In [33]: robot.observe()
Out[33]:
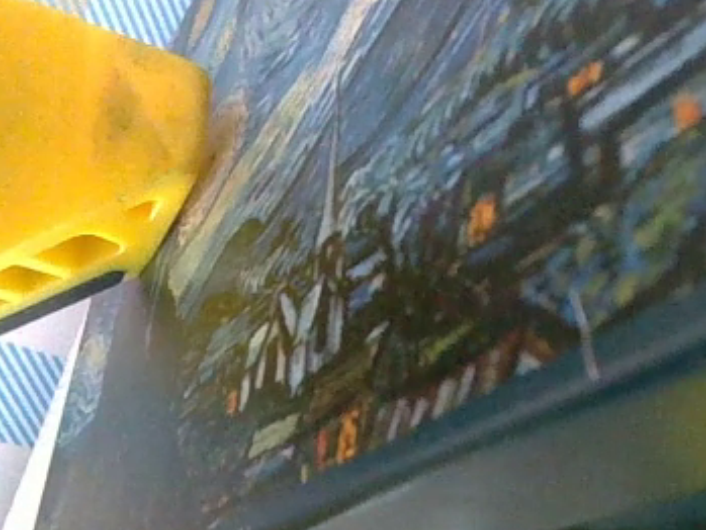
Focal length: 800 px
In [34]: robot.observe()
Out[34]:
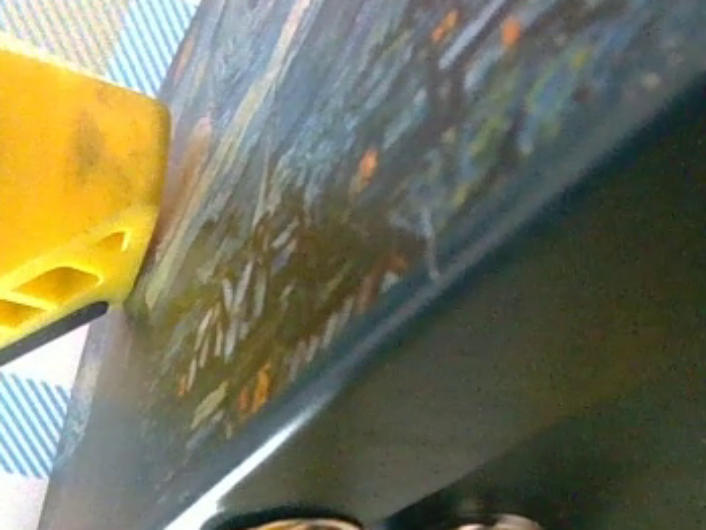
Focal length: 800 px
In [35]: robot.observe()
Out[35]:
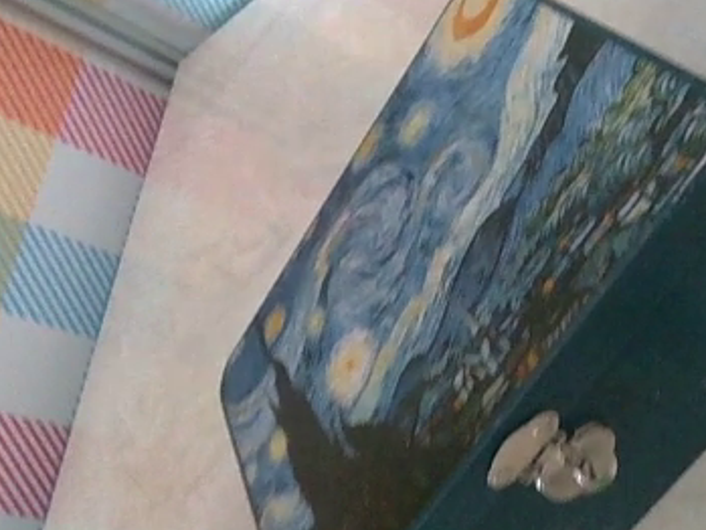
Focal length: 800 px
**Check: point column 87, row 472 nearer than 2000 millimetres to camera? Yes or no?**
Yes.

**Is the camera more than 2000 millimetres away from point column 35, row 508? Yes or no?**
No.

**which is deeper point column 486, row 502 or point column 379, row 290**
point column 379, row 290

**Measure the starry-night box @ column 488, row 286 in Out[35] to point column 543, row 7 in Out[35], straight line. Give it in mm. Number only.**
79

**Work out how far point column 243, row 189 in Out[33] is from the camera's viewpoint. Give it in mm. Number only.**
101

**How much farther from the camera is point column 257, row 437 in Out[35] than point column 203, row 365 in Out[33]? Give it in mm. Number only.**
170

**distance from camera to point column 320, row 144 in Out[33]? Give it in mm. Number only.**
85

